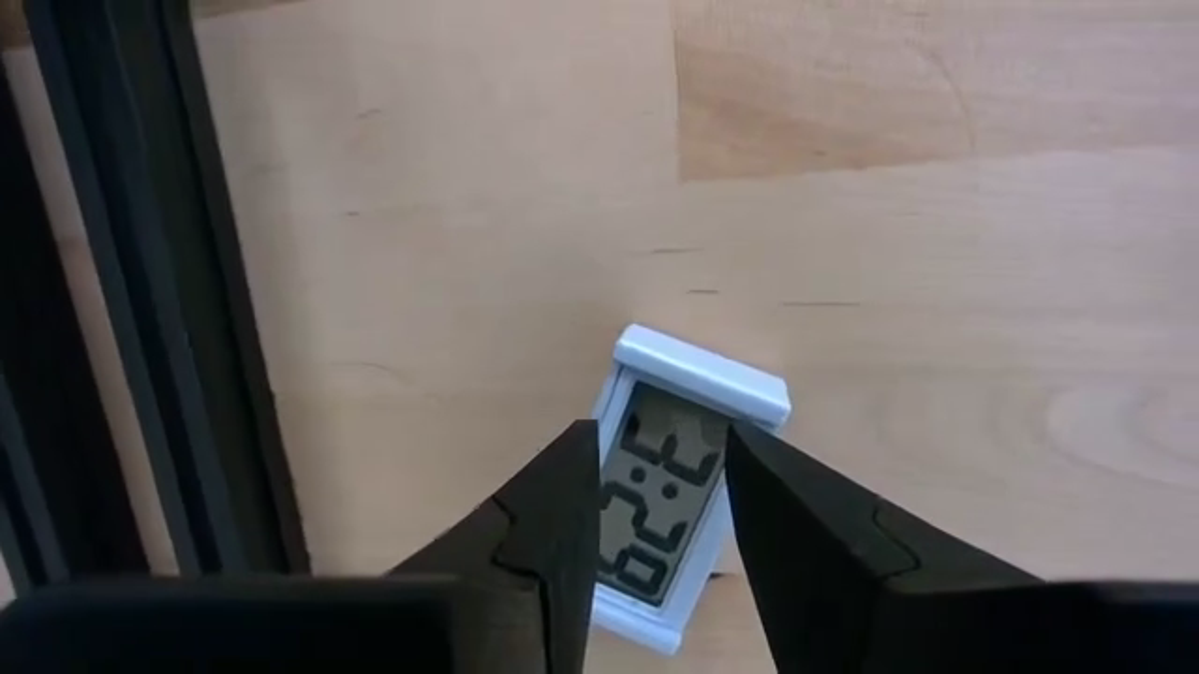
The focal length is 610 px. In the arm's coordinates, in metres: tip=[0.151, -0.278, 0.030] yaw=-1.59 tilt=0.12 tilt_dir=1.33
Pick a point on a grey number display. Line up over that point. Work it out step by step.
Grey number display: pixel (660, 491)
Spot straight below the gripper: (661, 434)
Gap right in the picture ≈ 0.000 m
Gap up in the picture ≈ -0.011 m
Picture right, in the arm's axes = (cos(yaw), sin(yaw)) = (cos(-1.59), sin(-1.59)) = (-0.019, -1.000)
Picture up, in the arm's axes = (-sin(yaw), cos(yaw)) = (1.000, -0.019)
Move = gap right × picture right + gap up × picture up = 0.000 × (-0.019, -1.000) + (-0.011) × (1.000, -0.019) = (-0.011, 0.000) m
Target = tip + move = (0.151, -0.278) + (-0.011, 0.000) = (0.140, -0.278) m
Distance to move = √((-0.011)² + 0.000²) = 0.011 m
Already lined up (within 0.02 m)? 0.011 < 0.02, so yes
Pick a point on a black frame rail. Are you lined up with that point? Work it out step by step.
Black frame rail: pixel (130, 281)
Spot straight below the gripper: (661, 434)
Gap right in the picture ≈ -0.115 m
Gap up in the picture ≈ 0.025 m
Picture right, in the arm's axes = (cos(yaw), sin(yaw)) = (cos(-1.59), sin(-1.59)) = (-0.019, -1.000)
Picture up, in the arm's axes = (-sin(yaw), cos(yaw)) = (1.000, -0.019)
Move = gap right × picture right + gap up × picture up = -0.115 × (-0.019, -1.000) + 0.025 × (1.000, -0.019) = (0.027, 0.115) m
Target = tip + move = (0.151, -0.278) + (0.027, 0.115) = (0.178, -0.163) m
Distance to move = √(0.027² + 0.115²) = 0.118 m
Lined up (within 0.02 m)? 0.118 ≥ 0.02, so no
